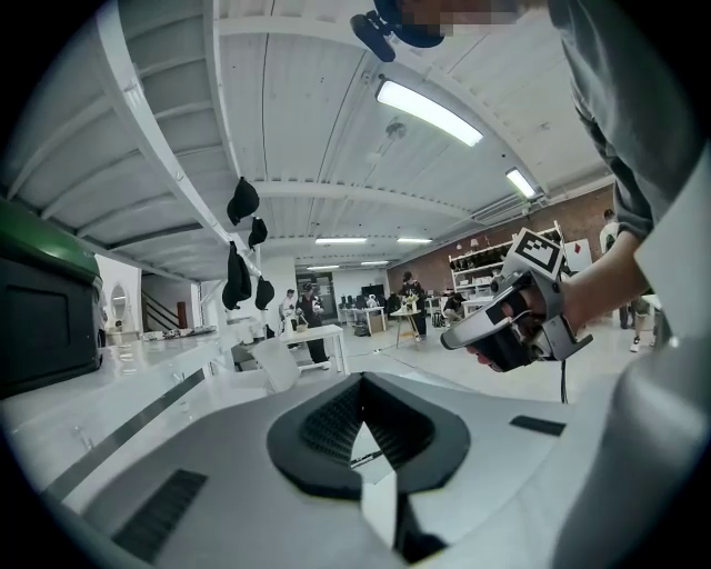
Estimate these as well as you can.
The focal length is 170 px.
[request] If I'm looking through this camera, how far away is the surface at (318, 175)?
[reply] Its depth is about 212.9 centimeters.
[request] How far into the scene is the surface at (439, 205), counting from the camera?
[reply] 321.7 centimeters, roughly.
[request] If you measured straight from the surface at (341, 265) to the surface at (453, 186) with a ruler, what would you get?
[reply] About 336.9 centimeters, straight-line.
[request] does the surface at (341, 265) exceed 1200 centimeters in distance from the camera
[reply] no
